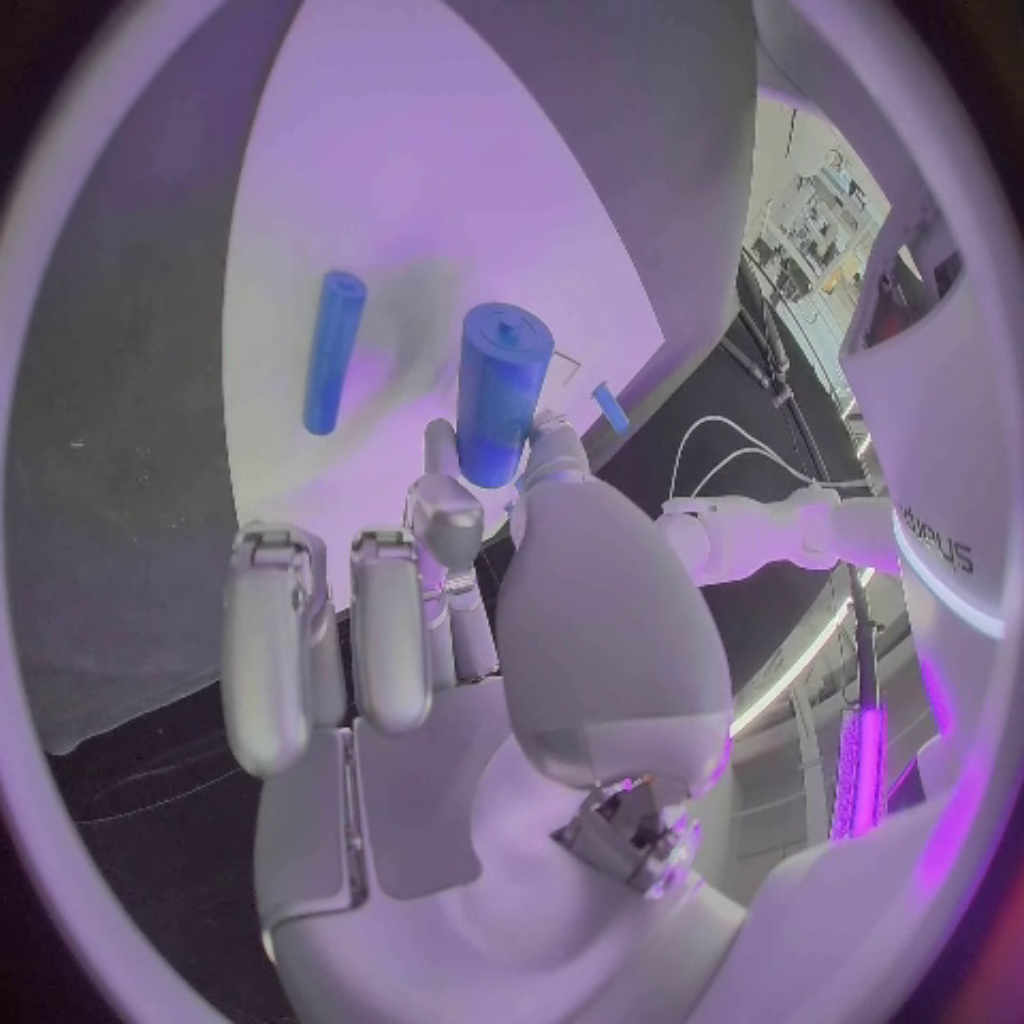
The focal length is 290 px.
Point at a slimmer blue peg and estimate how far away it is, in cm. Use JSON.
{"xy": [329, 348], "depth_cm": 7.6}
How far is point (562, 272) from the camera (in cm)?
13.4
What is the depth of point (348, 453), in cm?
14.0
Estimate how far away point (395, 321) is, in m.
0.102
